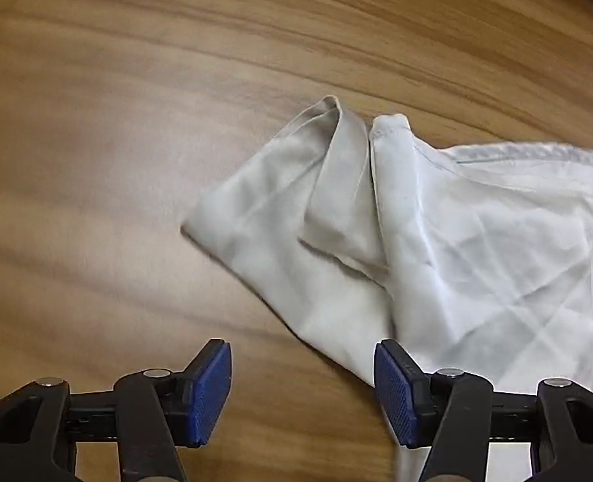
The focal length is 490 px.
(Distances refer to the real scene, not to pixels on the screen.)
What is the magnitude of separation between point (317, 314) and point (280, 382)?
0.126ft

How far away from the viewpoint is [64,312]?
0.227 meters

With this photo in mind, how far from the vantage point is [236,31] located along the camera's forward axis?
31.6 centimetres

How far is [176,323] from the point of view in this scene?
239mm

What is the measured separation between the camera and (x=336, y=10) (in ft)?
1.135

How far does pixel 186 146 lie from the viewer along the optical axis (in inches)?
10.84

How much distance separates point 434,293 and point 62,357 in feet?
0.608

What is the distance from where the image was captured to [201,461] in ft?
0.713

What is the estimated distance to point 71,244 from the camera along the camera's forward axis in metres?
0.240

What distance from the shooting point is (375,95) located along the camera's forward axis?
322mm

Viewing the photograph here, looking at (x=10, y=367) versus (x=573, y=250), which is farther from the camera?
(x=573, y=250)

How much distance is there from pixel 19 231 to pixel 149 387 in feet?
0.595

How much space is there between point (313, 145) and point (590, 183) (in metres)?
0.196

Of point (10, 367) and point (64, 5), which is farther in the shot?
point (64, 5)

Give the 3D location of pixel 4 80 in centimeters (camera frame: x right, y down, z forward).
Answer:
(-18.3, -10.2, 26.4)

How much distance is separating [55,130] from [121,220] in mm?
72

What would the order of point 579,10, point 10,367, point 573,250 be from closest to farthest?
point 10,367 < point 573,250 < point 579,10

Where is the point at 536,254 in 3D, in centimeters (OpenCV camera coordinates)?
(14.2, 0.8, 27.2)

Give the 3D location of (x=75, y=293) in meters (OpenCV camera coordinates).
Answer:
(-0.110, 0.026, 0.232)

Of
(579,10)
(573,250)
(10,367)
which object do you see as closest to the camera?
(10,367)

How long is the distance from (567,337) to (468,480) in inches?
9.56

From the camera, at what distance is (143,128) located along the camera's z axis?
0.897ft

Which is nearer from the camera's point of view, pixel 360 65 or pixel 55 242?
pixel 55 242
